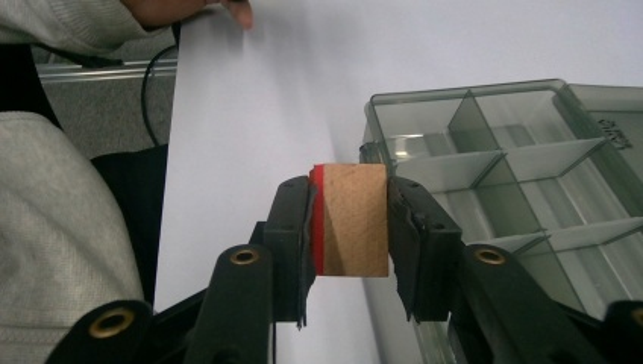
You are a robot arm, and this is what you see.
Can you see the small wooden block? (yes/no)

yes

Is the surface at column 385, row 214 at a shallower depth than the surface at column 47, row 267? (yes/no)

yes

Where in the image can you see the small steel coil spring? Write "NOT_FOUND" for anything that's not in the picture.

NOT_FOUND

